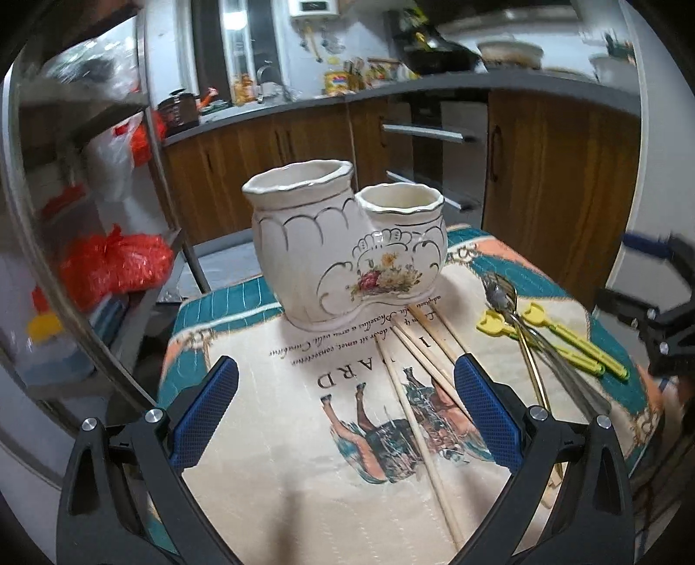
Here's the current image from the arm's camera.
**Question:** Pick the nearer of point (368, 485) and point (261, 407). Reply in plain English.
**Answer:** It's point (368, 485).

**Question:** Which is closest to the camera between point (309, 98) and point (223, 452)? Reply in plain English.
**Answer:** Point (223, 452) is closer to the camera.

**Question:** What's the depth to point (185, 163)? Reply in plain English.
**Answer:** Around 118.9 cm.

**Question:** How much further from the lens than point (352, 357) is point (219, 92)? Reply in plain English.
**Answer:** Something like 126.8 cm.

